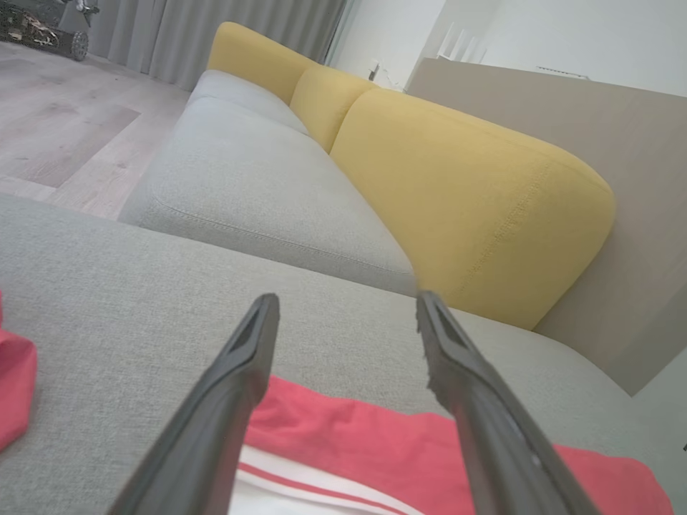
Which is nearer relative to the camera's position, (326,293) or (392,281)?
(326,293)

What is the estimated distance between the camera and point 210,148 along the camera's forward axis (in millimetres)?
770

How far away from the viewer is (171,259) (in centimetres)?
35.4

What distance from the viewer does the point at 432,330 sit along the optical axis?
8.8cm

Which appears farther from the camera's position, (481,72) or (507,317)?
(481,72)

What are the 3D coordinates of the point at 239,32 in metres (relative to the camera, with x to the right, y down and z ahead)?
(-0.728, -1.578, 2.485)

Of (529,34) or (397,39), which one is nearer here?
(529,34)

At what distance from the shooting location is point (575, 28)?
1.288m

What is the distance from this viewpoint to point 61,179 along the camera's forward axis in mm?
1072

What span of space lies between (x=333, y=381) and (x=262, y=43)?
2814mm

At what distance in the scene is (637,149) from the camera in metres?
0.768

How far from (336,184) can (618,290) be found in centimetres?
70.2

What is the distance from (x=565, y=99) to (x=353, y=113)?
0.787m

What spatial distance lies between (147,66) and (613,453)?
383.2cm

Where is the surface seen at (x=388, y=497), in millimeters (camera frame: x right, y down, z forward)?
(26, 140, 194)

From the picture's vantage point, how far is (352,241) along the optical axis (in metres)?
0.689

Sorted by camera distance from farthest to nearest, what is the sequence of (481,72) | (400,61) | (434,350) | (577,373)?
(400,61) → (481,72) → (577,373) → (434,350)

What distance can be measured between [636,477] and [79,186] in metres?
1.429

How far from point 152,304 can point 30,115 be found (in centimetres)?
167.0

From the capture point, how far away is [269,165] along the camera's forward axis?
81.8 centimetres

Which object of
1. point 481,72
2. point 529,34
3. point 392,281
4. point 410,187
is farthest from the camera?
point 529,34

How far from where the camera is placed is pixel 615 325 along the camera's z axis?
0.719 m

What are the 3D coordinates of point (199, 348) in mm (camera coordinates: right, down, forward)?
(-108, 69, 260)
